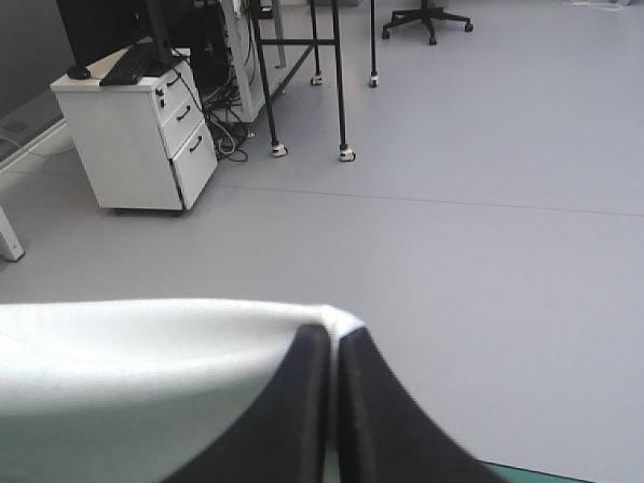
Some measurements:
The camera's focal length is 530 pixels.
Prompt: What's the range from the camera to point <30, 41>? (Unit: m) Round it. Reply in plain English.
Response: I'd say 2.5 m.

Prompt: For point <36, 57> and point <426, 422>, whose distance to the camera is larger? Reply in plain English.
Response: That would be point <36, 57>.

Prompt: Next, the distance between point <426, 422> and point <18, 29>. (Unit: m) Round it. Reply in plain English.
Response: Best guess: 2.9 m.

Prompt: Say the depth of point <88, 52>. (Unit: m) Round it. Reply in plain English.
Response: Approximately 1.7 m.

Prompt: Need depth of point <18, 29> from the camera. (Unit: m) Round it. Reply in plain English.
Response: Point <18, 29> sits about 2.4 m away.

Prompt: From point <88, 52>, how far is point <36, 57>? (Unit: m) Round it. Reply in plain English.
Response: Just about 1.1 m.

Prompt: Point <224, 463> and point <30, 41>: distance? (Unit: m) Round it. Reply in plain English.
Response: Roughly 2.9 m in a straight line.

